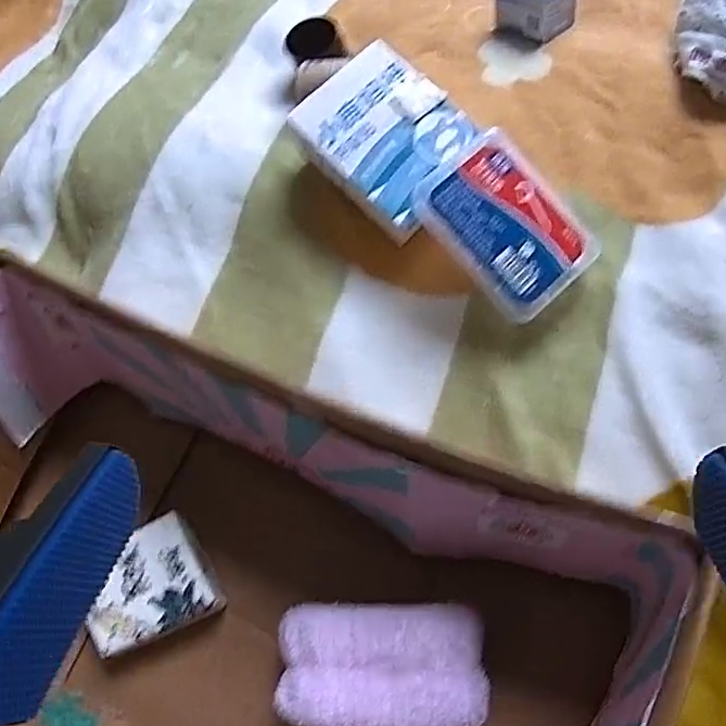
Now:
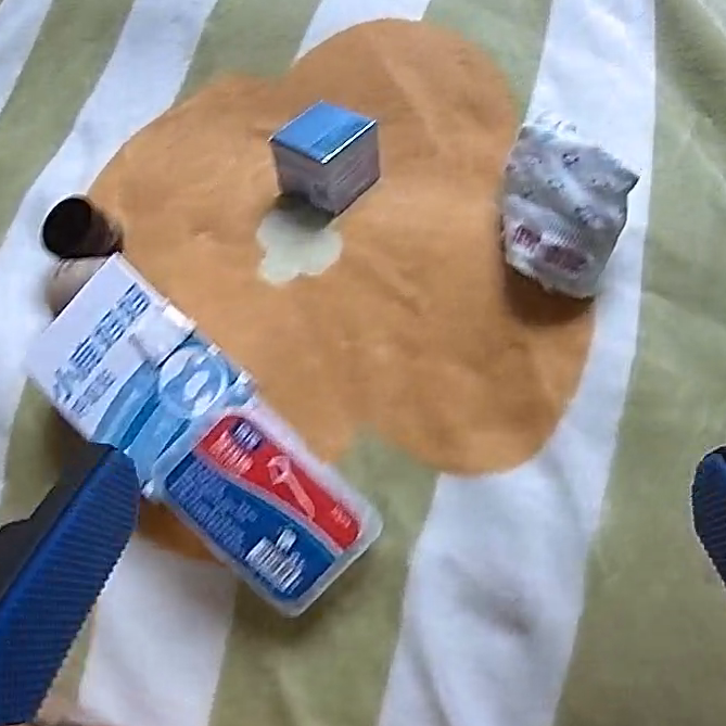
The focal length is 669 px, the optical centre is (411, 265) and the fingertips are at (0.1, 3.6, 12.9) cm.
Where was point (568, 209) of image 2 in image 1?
out of view
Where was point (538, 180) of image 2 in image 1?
[707, 17]
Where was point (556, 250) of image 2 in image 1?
[724, 62]
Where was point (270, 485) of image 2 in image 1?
[517, 203]
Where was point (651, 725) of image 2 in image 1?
out of view
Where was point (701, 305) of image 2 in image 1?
out of view
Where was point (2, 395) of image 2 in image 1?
[237, 170]
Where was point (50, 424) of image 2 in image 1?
[293, 185]
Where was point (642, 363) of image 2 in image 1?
out of view
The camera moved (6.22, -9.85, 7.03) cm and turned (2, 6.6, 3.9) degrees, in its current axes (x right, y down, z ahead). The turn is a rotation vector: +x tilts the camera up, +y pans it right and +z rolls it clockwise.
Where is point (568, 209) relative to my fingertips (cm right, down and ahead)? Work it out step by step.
Match in image 1: out of view, so can't triangulate
Estimated depth ~ 25.8 cm
Right of the camera ~ 6.2 cm
Down from the camera ~ -2.2 cm
From the fingertips = (right, down, depth) - fingertips = (6.2, -2.2, 25.8) - (0.1, 3.6, 12.9) = (6.1, -5.8, 12.9) cm
If I closed now, would that point be between the fingertips? no
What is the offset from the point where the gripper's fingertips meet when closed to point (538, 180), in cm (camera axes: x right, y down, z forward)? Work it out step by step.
Match in image 1: (707, 17)
Lens distortion: too large to triangulate
Estimated depth ~ 27.1 cm
Right of the camera ~ 5.3 cm
Down from the camera ~ -3.5 cm
From the fingertips = (right, down, depth) - fingertips = (5.3, -3.5, 27.1) - (0.1, 3.6, 12.9) = (5.2, -7.1, 14.2) cm
If I closed now, would that point be between the fingertips? no
